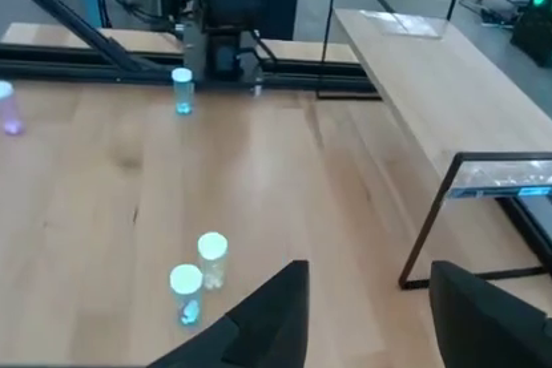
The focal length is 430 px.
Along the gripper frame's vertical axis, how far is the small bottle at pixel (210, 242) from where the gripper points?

down: 112 mm

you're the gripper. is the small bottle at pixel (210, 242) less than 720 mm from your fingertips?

yes

